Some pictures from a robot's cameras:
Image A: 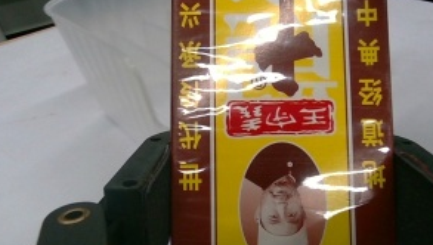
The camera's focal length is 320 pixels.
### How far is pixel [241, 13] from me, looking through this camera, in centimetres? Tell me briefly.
I'd estimate 8.1 centimeters.

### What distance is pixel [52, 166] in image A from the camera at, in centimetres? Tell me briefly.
It's about 24.3 centimeters away.

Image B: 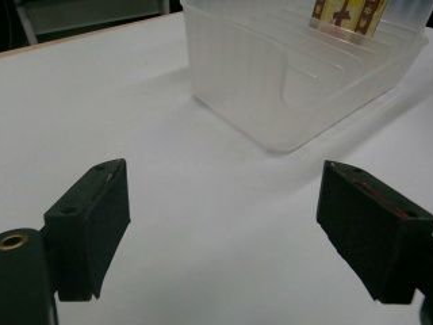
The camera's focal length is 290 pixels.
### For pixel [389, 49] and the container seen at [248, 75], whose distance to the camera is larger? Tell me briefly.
Farther: pixel [389, 49]

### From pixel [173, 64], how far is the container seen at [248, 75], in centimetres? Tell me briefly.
It comes to 16.5 centimeters.

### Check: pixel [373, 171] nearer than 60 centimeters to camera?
Yes

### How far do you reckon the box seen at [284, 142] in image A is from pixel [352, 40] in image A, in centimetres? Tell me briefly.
Somewhere around 3.0 centimeters.

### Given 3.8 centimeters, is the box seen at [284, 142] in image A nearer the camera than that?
No

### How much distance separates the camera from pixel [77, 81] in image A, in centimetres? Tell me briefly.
Around 32.9 centimeters.

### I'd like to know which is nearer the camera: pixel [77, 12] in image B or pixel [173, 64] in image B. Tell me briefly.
That would be pixel [173, 64] in image B.

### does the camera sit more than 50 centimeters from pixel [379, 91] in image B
No

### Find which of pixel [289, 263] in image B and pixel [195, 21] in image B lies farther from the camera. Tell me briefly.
Pixel [195, 21] in image B.

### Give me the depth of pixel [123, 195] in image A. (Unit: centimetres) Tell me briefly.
Around 6.7 centimeters.

